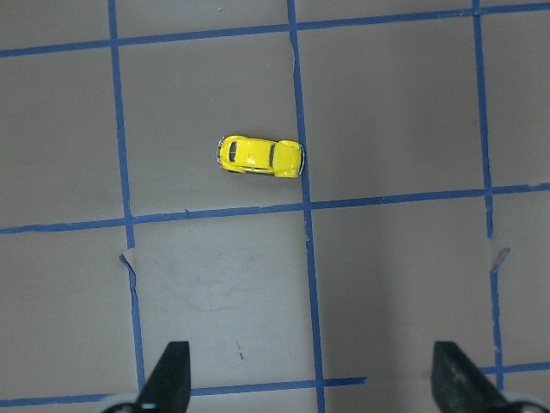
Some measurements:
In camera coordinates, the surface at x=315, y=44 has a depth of 52.8 cm.
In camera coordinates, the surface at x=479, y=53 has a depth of 52.4 cm.
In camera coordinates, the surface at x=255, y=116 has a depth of 53.2 cm.
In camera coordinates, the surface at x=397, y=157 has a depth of 52.9 cm.
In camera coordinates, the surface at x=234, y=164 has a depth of 50.5 cm.
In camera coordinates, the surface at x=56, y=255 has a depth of 53.8 cm.
